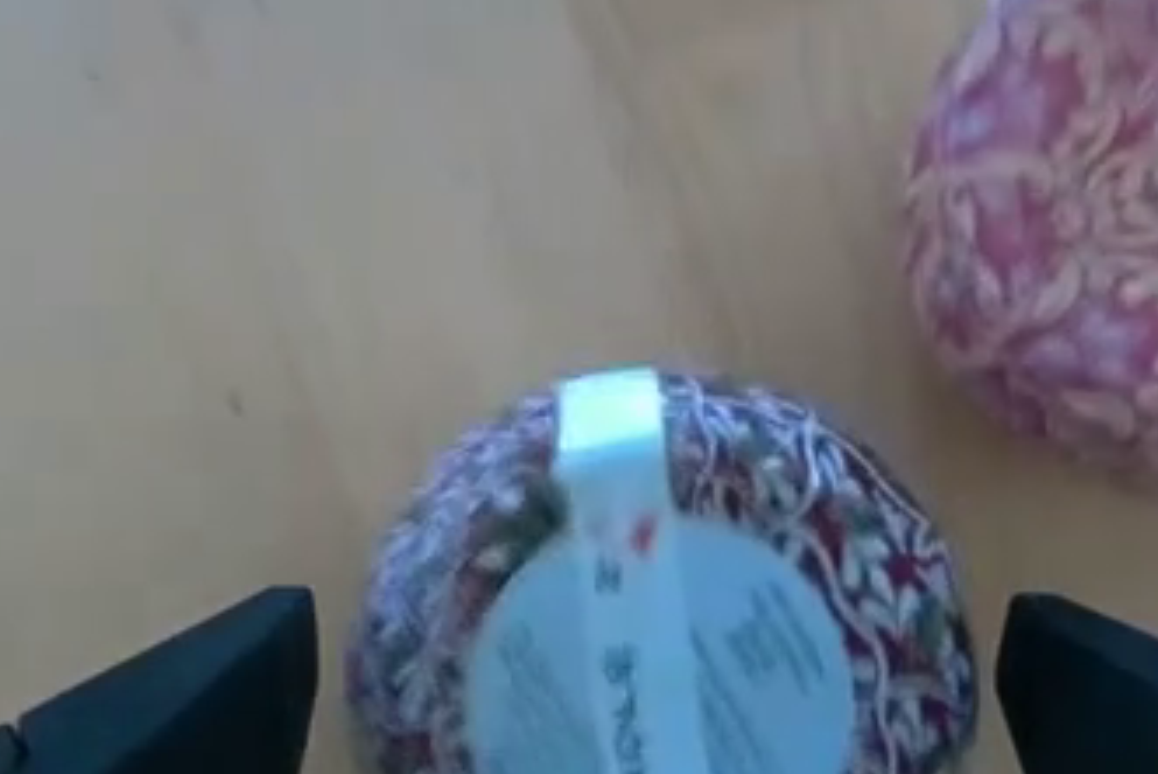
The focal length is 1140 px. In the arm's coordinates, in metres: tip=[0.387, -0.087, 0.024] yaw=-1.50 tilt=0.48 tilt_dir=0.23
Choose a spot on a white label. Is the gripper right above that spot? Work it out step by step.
White label: at (666, 674)
Where the gripper would land: (653, 639)
Gap right in the image ≈ 0.002 m
Gap up in the image ≈ -0.002 m
Image right, in the arm's axes = (cos(yaw), sin(yaw)) = (cos(-1.50), sin(-1.50)) = (0.071, -0.997)
Image up, in the arm's axes = (-sin(yaw), cos(yaw)) = (0.997, 0.071)
Move = gap right * image right + gap up * image up = 0.002 * (0.071, -0.997) + (-0.002) * (0.997, 0.071) = (-0.002, -0.002) m
Target = tip + move = (0.387, -0.087) + (-0.002, -0.002) = (0.385, -0.089) m
Distance to move = sqrt((-0.002)^2 + (-0.002)^2) = 0.003 m
Lined up (within 0.02 m)? 0.003 < 0.02, so yes
